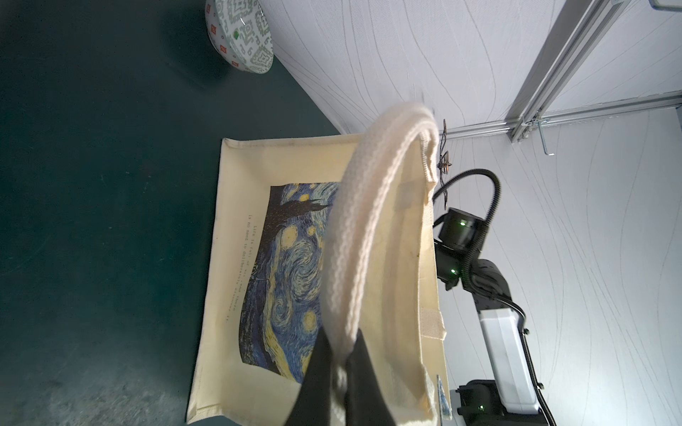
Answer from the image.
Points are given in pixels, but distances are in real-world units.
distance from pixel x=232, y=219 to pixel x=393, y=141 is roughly 0.30 metres
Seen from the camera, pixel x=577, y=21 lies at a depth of 0.43 metres.
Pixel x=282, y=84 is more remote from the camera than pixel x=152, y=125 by 0.25 metres.
